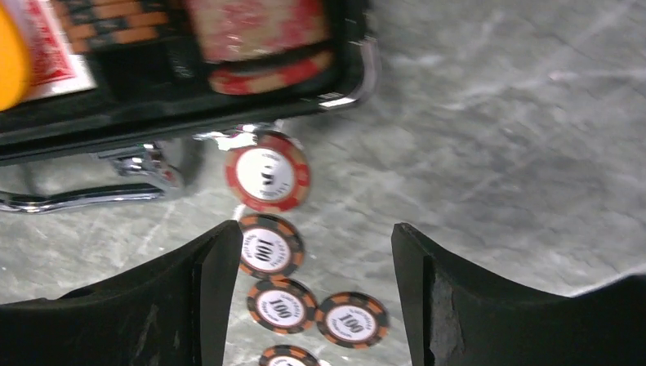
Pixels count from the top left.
### Report the depth value at pixel (x=184, y=166). (Unit: cm) Tell me briefly.
Pixel (x=184, y=166) sits about 17.2 cm away.

### Give an estimate of the distance between pixel (x=431, y=287) and pixel (x=69, y=36). (Unit: cm) Tell me briefly.
About 12.4 cm apart.

### What's the straight distance from pixel (x=303, y=30) over to pixel (x=143, y=256), in cm? Tell me briefly.
16.6 cm

### Who's farther from the camera here, pixel (x=464, y=252) or pixel (x=303, y=30)? Tell me briefly.
Pixel (x=464, y=252) is further.

### Tell me the distance between the camera and pixel (x=69, y=36). (Unit: cm) Tell me briefly.
10.4 cm or so.

### Along the viewing direction, how far away is pixel (x=480, y=336), in cm? Tell me briefly.
Approximately 6.2 cm.

### How far from the camera would you say pixel (x=431, y=287) is, in cm? Tell me briefly.
I'd say 9.1 cm.

### Distance of pixel (x=143, y=256) from camera < 10 cm? Answer yes or no.
No

